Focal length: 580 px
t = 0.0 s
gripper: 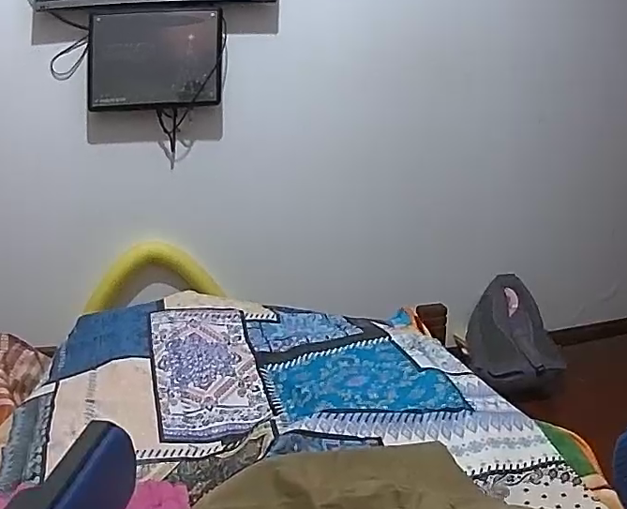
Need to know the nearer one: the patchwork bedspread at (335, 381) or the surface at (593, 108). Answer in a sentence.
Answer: The patchwork bedspread at (335, 381) is in front.
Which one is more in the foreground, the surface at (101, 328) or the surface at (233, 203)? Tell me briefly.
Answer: Going with the surface at (101, 328).
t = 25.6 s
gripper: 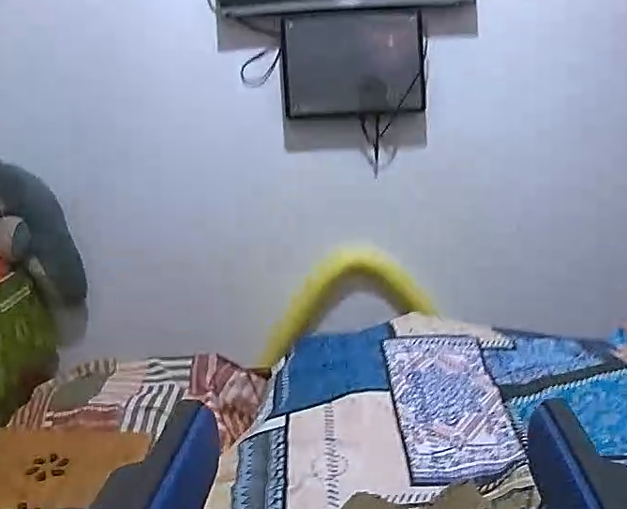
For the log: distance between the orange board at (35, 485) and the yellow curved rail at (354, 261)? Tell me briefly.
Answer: roughly 1.17 m
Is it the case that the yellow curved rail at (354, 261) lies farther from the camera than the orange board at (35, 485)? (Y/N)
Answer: Y
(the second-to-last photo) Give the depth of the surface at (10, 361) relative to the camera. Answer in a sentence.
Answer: The surface at (10, 361) sits about 1.10 m away.
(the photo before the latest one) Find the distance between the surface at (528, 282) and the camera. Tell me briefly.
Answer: About 2.16 m from the camera.
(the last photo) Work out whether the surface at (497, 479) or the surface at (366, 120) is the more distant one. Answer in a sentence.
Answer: The surface at (366, 120) is further away.
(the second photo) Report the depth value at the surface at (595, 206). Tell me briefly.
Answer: Approximately 1.71 m.
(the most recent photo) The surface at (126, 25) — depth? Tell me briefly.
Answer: Depth: 1.61 m.
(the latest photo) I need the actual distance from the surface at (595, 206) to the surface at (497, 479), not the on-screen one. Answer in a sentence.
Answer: It's about 1.29 m.
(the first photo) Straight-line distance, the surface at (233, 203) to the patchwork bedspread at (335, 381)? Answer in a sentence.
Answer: It's about 1.06 m.
